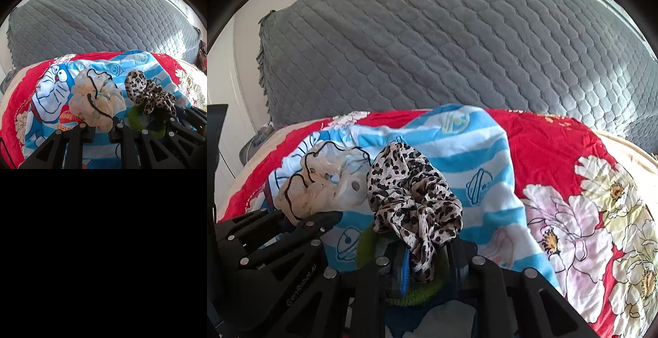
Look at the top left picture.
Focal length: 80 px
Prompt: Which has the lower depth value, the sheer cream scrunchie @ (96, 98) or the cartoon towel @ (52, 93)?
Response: The nearer one is the sheer cream scrunchie.

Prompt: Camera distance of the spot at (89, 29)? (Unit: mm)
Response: The camera is 308 mm from the spot at (89, 29).

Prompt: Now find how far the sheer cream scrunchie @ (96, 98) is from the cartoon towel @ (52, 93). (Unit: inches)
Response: Roughly 4.8 in.

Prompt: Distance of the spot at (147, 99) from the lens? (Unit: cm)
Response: Around 10.4 cm.

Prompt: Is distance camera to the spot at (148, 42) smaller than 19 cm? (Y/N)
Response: N

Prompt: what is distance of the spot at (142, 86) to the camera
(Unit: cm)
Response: The spot at (142, 86) sits about 12.0 cm away.

